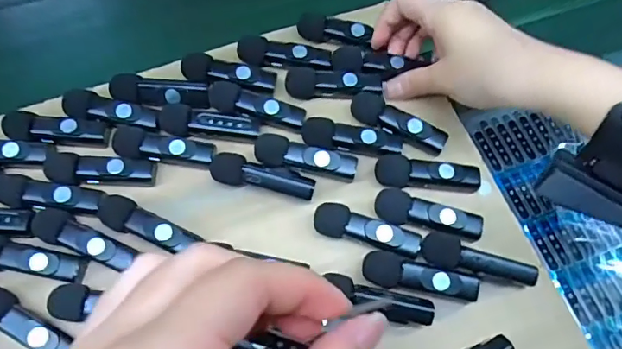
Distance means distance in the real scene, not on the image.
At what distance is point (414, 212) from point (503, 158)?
0.098 metres

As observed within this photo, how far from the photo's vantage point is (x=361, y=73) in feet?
1.099

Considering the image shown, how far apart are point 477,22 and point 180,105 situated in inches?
7.35

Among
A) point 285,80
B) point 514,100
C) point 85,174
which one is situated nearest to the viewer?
point 514,100

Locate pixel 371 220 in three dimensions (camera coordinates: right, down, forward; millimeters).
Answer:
(35, 27, 292)

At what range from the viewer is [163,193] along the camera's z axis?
0.311 meters

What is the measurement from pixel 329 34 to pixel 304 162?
10.2 cm

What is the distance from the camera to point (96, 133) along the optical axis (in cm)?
31.6

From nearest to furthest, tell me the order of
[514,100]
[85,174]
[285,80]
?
[514,100]
[85,174]
[285,80]

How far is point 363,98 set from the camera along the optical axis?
329 millimetres

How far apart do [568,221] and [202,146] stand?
24.1cm

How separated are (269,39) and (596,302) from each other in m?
0.270

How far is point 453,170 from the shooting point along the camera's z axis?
0.306 m

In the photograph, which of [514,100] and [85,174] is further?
[85,174]

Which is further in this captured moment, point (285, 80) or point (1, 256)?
point (285, 80)

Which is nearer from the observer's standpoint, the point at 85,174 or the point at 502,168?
the point at 85,174

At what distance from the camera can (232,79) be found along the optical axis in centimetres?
33.0

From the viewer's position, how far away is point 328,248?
0.965 ft

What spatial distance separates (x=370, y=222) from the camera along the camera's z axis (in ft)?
0.957

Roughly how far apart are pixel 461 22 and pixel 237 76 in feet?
0.470

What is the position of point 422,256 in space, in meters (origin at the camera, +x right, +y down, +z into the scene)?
(0.064, 0.047, 0.289)

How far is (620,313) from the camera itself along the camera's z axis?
305 mm

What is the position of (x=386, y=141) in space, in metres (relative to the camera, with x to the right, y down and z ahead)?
(0.047, -0.021, 0.315)
